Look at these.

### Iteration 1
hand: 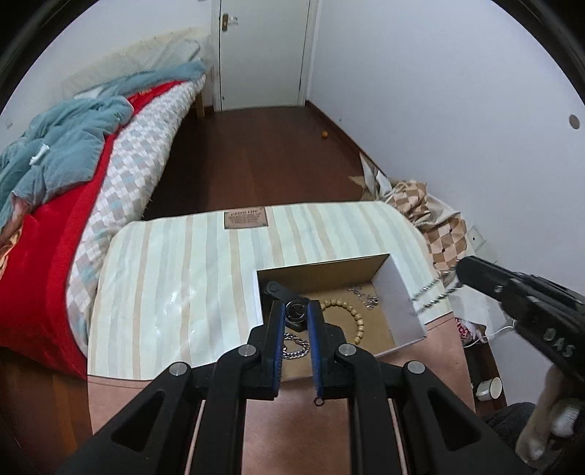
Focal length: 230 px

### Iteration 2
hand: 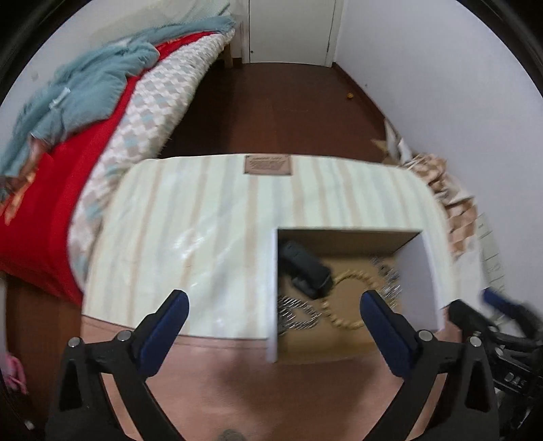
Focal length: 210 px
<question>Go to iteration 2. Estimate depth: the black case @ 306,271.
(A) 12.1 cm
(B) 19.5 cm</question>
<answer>B</answer>
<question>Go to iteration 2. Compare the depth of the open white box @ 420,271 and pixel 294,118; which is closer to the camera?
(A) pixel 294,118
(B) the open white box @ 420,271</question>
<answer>B</answer>
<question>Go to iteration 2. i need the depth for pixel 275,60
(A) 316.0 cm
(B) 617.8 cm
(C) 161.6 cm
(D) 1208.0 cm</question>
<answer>C</answer>
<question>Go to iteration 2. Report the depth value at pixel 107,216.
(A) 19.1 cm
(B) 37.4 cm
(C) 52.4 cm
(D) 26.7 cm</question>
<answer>D</answer>
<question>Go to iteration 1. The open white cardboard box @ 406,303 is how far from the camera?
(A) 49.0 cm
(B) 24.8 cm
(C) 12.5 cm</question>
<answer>B</answer>
